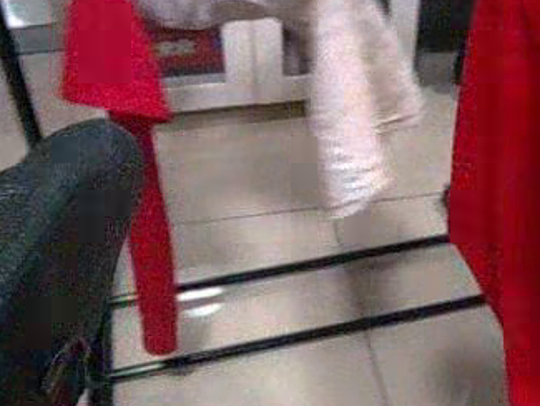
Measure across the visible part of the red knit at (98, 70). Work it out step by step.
Real span ≈ 8.0 cm
Endpoints: (63, 79), (154, 58)
Span in pixels = √((154 − 63)² + (79 − 58)²) = 93 px
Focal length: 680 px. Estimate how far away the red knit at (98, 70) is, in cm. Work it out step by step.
Depth = focal length × real span / span in pixels = 680 × 8.0 / 93 = 58.5 cm
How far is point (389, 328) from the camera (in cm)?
101.7
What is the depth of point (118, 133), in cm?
9.3
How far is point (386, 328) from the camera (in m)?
1.017
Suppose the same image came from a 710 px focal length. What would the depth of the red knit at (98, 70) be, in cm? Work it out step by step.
Depth = focal length × real span / span in pixels = 710 × 8.0 / 93 = 61.1 cm
